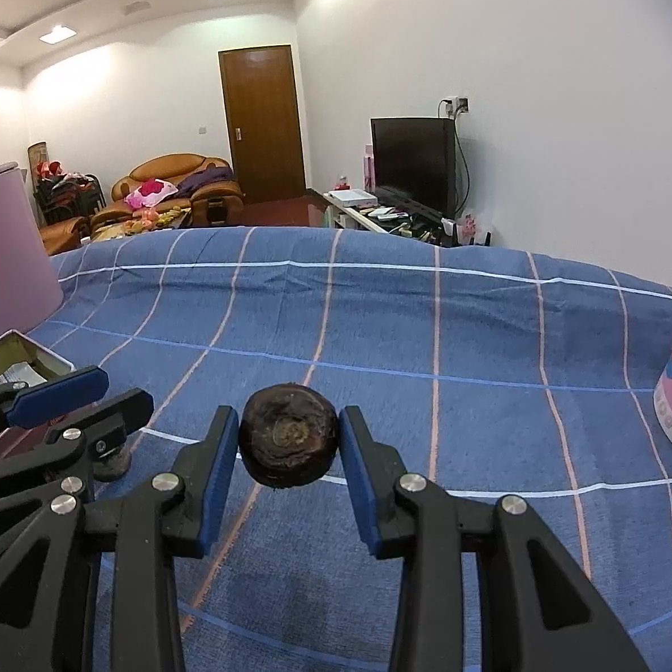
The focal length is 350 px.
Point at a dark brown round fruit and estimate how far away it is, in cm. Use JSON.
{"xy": [289, 455], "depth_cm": 10.8}
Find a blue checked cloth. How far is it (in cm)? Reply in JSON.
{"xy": [395, 333], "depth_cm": 25.7}
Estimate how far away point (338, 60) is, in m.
2.323
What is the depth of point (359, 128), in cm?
236.2
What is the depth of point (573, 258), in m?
0.827
